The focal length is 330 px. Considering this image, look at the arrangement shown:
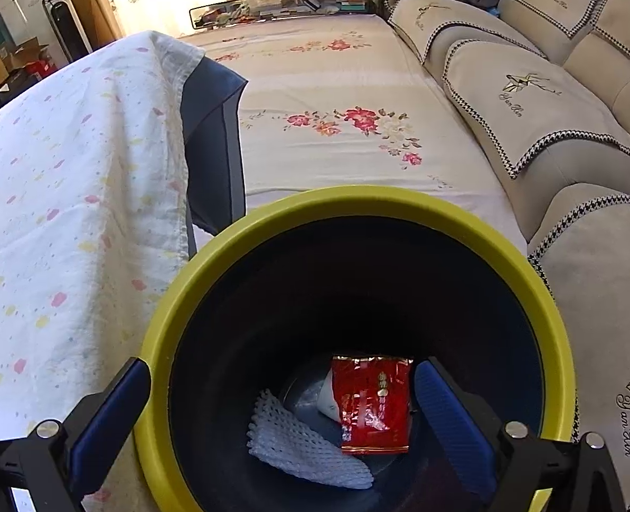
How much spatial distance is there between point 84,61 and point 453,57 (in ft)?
3.699

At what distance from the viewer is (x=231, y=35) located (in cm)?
164.4

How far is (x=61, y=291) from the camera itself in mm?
116

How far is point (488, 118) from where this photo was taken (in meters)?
0.782

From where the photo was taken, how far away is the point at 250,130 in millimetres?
1012

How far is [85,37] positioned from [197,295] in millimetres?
2655

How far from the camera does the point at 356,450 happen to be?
0.282m

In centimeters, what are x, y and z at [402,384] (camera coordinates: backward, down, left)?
(-30.1, 12.7, -9.1)

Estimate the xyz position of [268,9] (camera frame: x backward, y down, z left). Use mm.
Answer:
(-1768, -1726, 272)

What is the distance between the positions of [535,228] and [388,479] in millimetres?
696

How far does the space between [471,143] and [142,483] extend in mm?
1138

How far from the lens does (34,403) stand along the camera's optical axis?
0.088 m

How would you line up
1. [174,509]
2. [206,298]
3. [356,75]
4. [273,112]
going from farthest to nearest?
1. [356,75]
2. [273,112]
3. [206,298]
4. [174,509]

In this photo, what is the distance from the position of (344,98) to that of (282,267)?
3.556 ft

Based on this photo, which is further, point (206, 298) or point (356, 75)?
point (356, 75)

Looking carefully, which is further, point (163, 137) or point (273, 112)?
point (273, 112)

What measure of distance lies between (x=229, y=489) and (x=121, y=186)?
207mm

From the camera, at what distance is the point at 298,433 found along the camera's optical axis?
280 mm

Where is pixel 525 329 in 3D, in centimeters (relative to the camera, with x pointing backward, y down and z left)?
(-16.1, 4.1, -12.7)

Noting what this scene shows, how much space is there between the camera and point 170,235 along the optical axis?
0.208 m

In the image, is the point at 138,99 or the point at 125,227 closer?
the point at 125,227

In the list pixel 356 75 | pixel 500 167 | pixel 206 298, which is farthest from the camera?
pixel 356 75

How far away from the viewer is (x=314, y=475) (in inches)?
9.36
